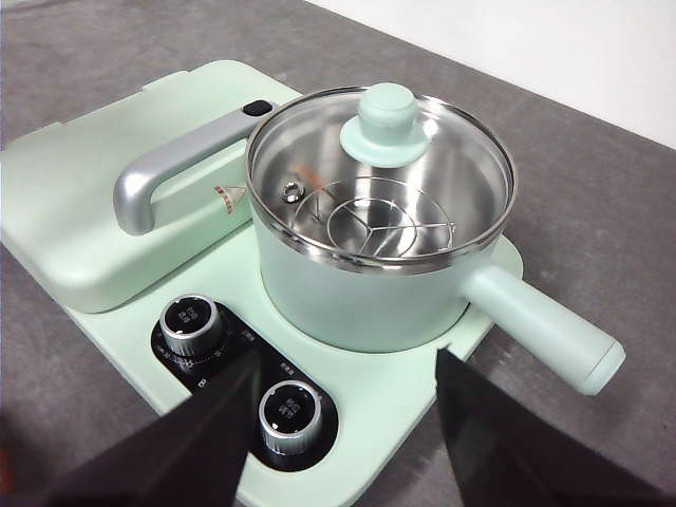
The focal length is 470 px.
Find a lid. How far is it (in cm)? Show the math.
Position in the image: (374, 164)
Edge pixels: (247, 178), (514, 178)
Apparent span = 514 - 247 = 267 px
Actual span ~ 15.4 cm
Depth = focal length * actual span / apparent span = 470 * 15.4 / 267 = 27.1 cm
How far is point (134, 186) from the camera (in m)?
0.291
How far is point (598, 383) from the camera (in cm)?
23.0
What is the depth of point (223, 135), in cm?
32.2
